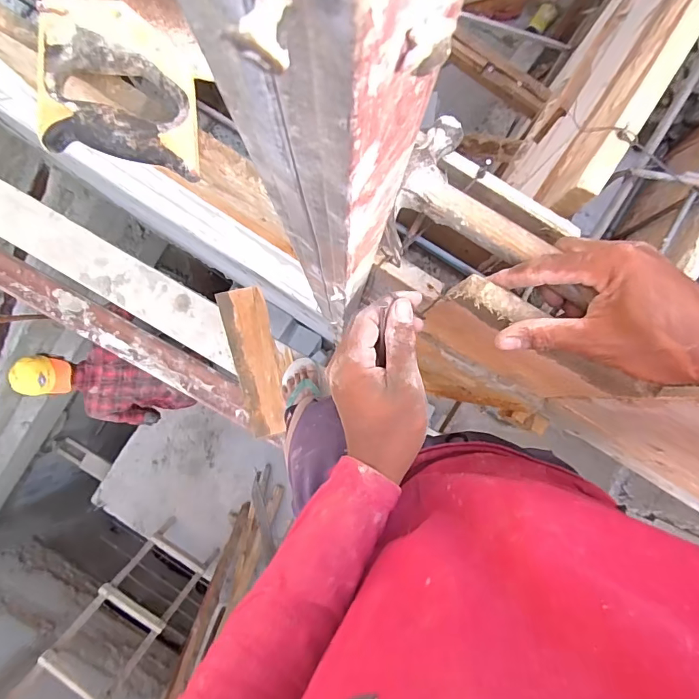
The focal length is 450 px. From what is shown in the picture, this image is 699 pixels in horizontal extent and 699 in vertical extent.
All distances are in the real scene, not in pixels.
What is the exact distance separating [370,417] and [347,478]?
52 millimetres

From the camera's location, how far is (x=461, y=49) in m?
1.498

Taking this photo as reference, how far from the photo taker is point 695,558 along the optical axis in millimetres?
256

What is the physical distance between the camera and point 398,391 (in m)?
0.329

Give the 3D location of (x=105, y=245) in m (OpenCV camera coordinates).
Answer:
(-0.732, -0.312, 1.356)

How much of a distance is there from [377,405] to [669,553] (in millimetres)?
193

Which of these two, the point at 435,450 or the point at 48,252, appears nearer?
the point at 435,450

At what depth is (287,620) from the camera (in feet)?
1.013

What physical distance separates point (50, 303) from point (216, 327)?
1.635ft

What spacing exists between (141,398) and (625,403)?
236.1 centimetres

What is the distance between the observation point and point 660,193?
0.489 metres

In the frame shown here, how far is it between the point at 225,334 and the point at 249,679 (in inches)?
43.25

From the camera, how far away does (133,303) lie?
1361mm

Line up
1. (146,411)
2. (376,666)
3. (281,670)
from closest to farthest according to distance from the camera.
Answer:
(376,666), (281,670), (146,411)

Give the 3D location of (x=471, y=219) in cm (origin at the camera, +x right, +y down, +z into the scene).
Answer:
(8.9, -9.5, 32.9)

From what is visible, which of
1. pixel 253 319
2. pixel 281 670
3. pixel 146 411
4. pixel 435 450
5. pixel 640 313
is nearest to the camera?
pixel 640 313

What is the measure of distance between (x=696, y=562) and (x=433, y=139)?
0.328 m

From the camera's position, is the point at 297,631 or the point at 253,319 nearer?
the point at 297,631

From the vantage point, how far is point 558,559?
258 mm

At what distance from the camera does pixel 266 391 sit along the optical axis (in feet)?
4.308

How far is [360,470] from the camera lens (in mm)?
336

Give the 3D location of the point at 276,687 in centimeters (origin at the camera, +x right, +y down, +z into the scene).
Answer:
(-4.8, 22.0, 29.5)

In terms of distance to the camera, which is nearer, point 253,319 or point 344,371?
point 344,371
